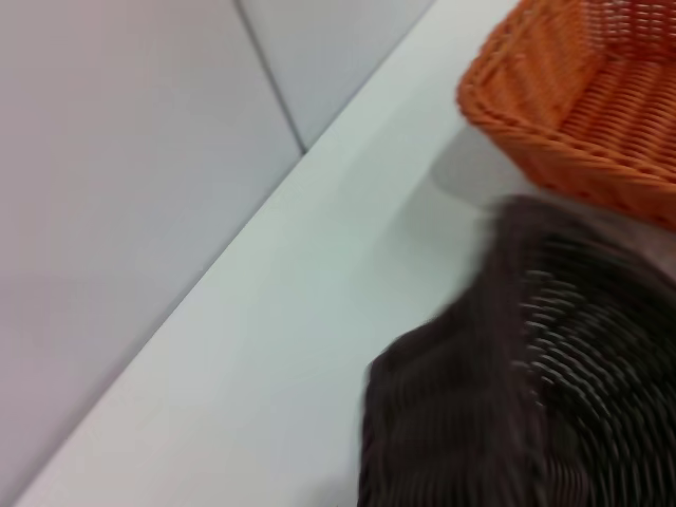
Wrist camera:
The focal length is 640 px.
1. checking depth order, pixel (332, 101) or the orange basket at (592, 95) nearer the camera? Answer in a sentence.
The orange basket at (592, 95) is nearer.
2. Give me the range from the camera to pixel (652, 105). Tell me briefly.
45.2cm, roughly.
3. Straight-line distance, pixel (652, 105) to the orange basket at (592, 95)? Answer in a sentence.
My estimate is 4.1cm.
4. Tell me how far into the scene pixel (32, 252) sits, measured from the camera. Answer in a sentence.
That's 37.4cm.
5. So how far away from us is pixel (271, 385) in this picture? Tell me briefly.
42.6cm from the camera.
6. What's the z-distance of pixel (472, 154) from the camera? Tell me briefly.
Roughly 48.3cm.
